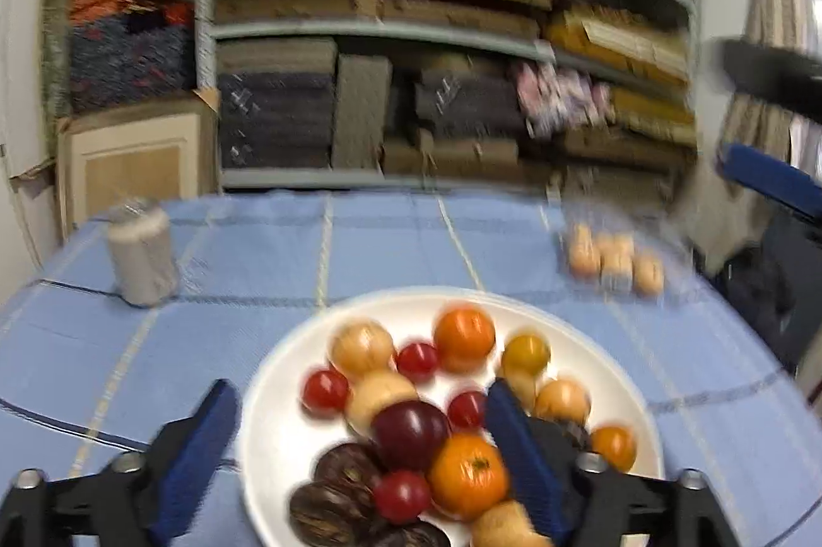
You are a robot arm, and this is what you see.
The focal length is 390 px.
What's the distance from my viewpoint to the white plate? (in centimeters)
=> It's about 21.2 centimetres away.
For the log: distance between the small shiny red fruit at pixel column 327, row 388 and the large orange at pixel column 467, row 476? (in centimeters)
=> Estimated: 9.8 centimetres.
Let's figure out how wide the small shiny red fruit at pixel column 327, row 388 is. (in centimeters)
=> That'd be about 2.8 centimetres.
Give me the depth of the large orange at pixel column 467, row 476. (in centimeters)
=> Depth: 16.6 centimetres.
